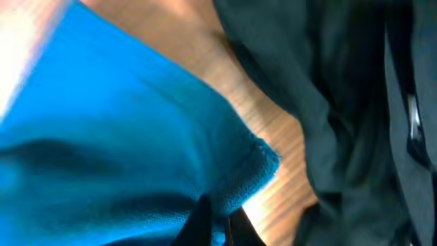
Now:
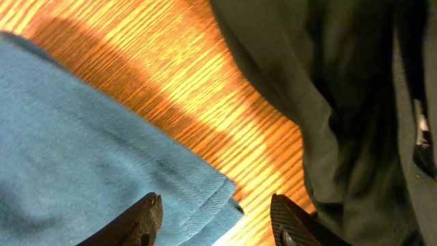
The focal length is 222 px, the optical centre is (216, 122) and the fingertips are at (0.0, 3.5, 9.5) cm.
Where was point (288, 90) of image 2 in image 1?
[288, 88]
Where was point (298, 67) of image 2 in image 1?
[298, 69]
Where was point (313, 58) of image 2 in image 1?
[312, 60]
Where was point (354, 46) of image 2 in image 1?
[349, 48]
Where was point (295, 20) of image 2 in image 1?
[295, 24]
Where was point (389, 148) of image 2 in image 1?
[382, 140]
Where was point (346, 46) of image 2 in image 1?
[342, 48]
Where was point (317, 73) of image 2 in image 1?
[315, 72]
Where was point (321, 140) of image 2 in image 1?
[320, 133]
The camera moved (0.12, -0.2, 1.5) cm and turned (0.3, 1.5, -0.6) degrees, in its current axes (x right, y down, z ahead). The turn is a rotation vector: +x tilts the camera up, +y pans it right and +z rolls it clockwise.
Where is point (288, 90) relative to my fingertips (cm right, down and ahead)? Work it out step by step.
Same point in image 1: (288, 88)
Lens distortion: small
With the camera's turn undone = (288, 88) rotated by (-0.3, -1.5, 0.6) degrees = (282, 90)
Parallax in x = 282 - 288 = -6 px, too small to triangulate
Estimated depth ≈ 12.5 cm
Right of the camera = (x - centre x) · depth / focal length = (288 - 216) · 12.5 / 222 = 4.1 cm
Down from the camera = (y - centre y) · depth / focal length = (90 - 122) · 12.5 / 222 = -1.8 cm
From the fingertips = (right, down, depth) - fingertips = (4.1, -1.8, 12.5) - (0.0, 3.5, 9.5) = (4.1, -5.3, 3.0) cm
If I closed now, would that point be between the fingertips? no
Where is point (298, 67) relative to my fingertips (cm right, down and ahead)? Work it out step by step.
Same point in image 1: (298, 69)
Lens distortion: small
With the camera's turn undone = (298, 69) rotated by (-0.3, -1.5, 0.6) degrees = (292, 72)
Parallax in x = 292 - 298 = -6 px, too small to triangulate
Estimated depth ≈ 12.3 cm
Right of the camera = (x - centre x) · depth / focal length = (298 - 216) · 12.3 / 222 = 4.5 cm
Down from the camera = (y - centre y) · depth / focal length = (67 - 122) · 12.3 / 222 = -3.0 cm
From the fingertips = (right, down, depth) - fingertips = (4.5, -3.0, 12.3) - (0.0, 3.5, 9.5) = (4.5, -6.5, 2.8) cm
If I closed now, would that point be between the fingertips? no
